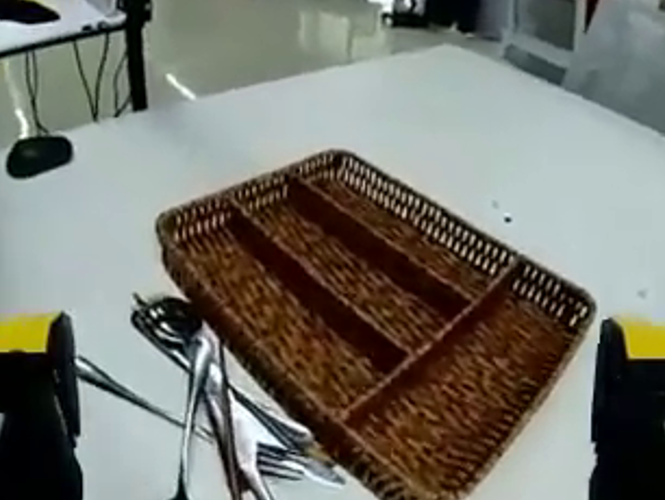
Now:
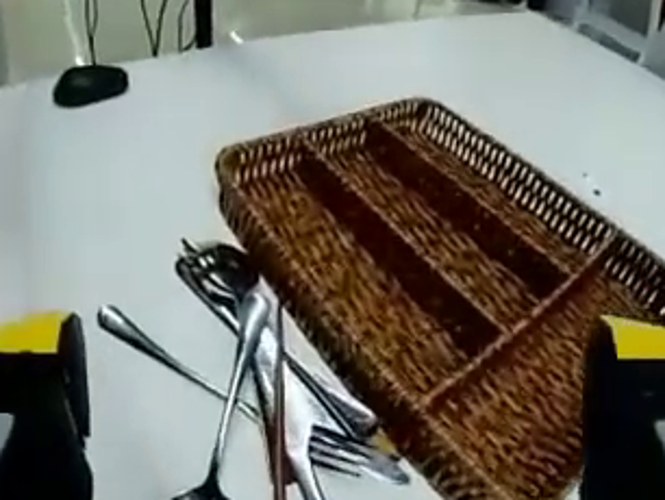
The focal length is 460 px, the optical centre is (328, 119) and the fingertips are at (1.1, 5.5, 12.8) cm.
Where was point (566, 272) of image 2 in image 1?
[468, 298]
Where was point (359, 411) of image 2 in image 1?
[297, 430]
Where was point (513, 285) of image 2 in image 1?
[425, 312]
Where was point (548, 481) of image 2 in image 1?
[468, 476]
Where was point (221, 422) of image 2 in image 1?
[182, 444]
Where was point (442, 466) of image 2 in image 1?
[367, 467]
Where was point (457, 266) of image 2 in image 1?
[373, 300]
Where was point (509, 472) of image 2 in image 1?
[430, 471]
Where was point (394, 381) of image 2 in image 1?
[317, 401]
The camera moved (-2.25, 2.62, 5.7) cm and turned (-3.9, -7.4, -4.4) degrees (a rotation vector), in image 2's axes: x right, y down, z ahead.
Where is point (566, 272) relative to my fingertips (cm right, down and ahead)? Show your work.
In image 1: (468, 298)
Lens distortion: too large to triangulate
Estimated depth ~ 29.9 cm
Right of the camera ~ 17.9 cm
Down from the camera ~ 11.5 cm
From the fingertips = (right, down, depth) - fingertips = (17.9, 11.5, 29.9) - (1.1, 5.5, 12.8) = (16.8, 6.0, 17.1) cm
Between the fingers? no
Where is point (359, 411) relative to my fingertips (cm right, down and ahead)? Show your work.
In image 1: (297, 430)
Lens distortion: too large to triangulate
Estimated depth ~ 23.6 cm
Right of the camera ~ 1.9 cm
Down from the camera ~ 17.6 cm
From the fingertips = (right, down, depth) - fingertips = (1.9, 17.6, 23.6) - (1.1, 5.5, 12.8) = (0.8, 12.1, 10.8) cm
Between the fingers? no
